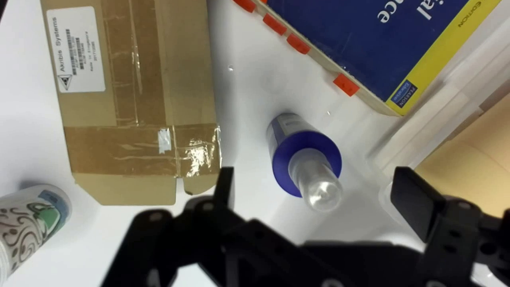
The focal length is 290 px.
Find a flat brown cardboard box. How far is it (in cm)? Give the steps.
Position in the image: (139, 99)
Opposite edges: (59, 106), (212, 92)
Size in pixels = √((212 - 59)² + (106 - 92)²) = 154 px
True size ≈ 15.2 cm
Depth = focal length × true size / size in pixels = 290 × 15.2 / 154 = 28.6 cm
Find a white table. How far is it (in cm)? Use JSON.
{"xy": [251, 159], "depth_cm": 35.3}
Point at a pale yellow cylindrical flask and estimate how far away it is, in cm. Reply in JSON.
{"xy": [478, 156], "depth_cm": 28.6}
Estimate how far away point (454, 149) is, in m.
0.303
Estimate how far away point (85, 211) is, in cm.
35.7
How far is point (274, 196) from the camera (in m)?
0.364
